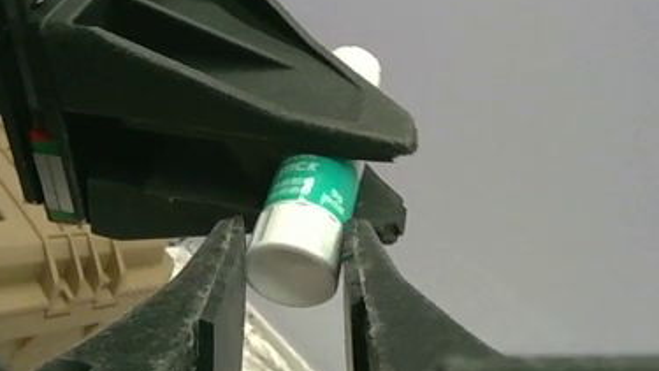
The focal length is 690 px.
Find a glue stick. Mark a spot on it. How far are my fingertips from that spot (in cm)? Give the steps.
Where the fingertips would meet: at (301, 238), depth ≈ 14.9 cm
Glue stick: at (313, 194), depth ≈ 14.5 cm
Ahead = object depth − fingertip depth = 14.5 − 14.9 = -0.4 cm
Right of the fingertips ≈ 0.3 cm
Down from the fingertips ≈ -1.0 cm
Straight-line distance = √(ahead² + right² + down²) = √((-0.4)² + 0.3² + (-1.0)²) = 1.1 cm
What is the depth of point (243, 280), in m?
0.13
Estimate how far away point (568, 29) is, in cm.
65.0
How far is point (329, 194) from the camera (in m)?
0.15
